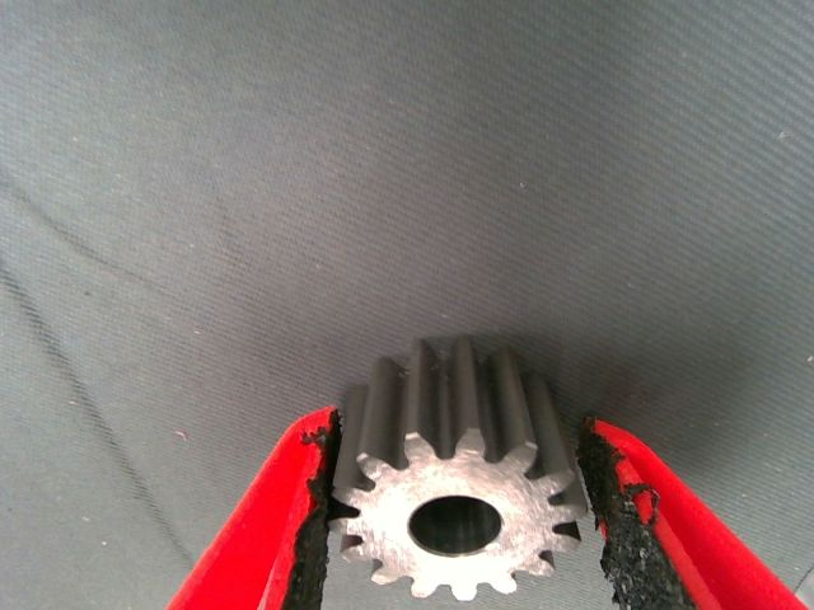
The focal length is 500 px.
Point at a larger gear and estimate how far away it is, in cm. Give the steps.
Pixel: (455, 470)
Opposite edges: (338, 462), (575, 475)
Size in the image = sqrt((575 - 338)^2 + (475 - 462)^2) = 237 px
Actual size: about 3.6 cm
Distance = focal length * actual size / size in the image = 500 * 3.6 / 237 = 7.6 cm
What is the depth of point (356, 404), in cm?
9.1
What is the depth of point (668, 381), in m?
0.097
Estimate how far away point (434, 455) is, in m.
0.071
